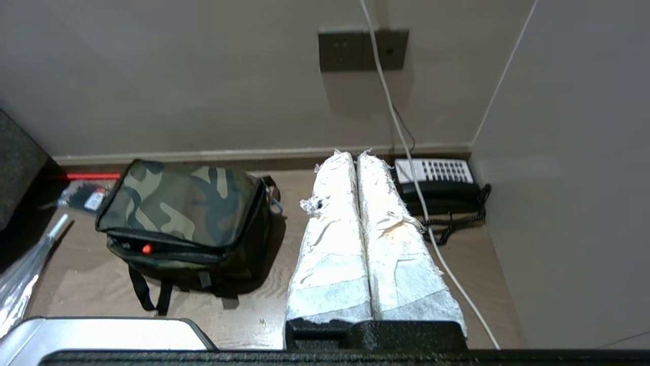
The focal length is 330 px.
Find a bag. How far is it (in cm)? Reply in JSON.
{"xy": [184, 212], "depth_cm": 67.9}
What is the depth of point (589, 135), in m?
0.486
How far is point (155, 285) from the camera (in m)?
0.768
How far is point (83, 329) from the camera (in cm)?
46.9
